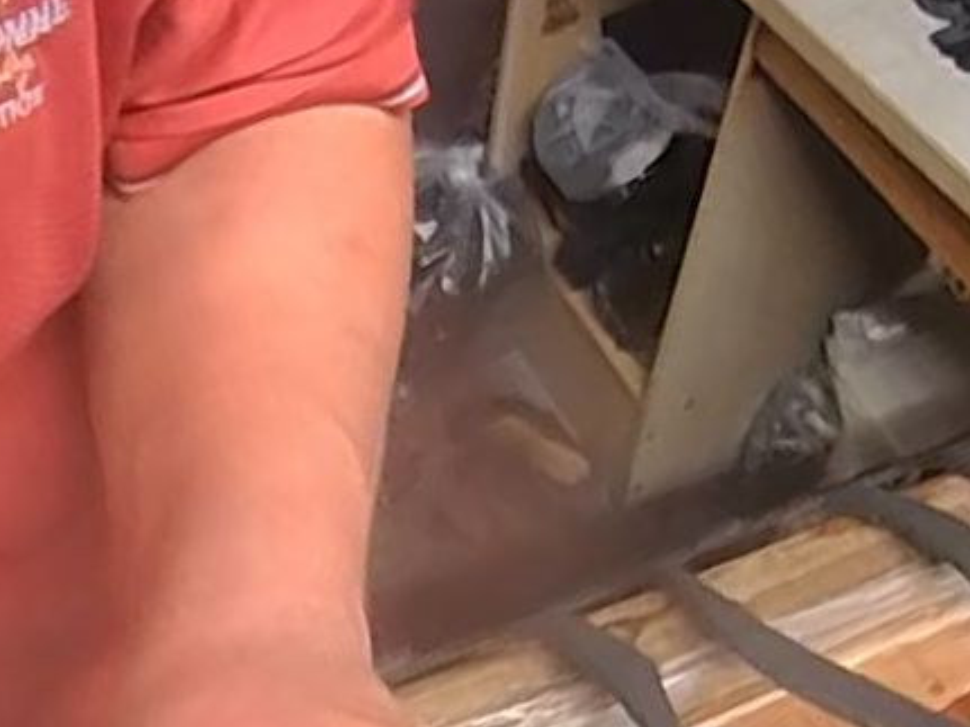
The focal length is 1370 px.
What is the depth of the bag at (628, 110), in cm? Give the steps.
Edge pixels: (549, 183), (722, 81)
Actual size ≈ 21.2 cm
Size in pixels = √((722 - 549)² + (183 - 81)²) = 201 px
Distance from the camera = focal length · actual size / size in pixels = 1370 · 21.2 / 201 = 144.5 cm
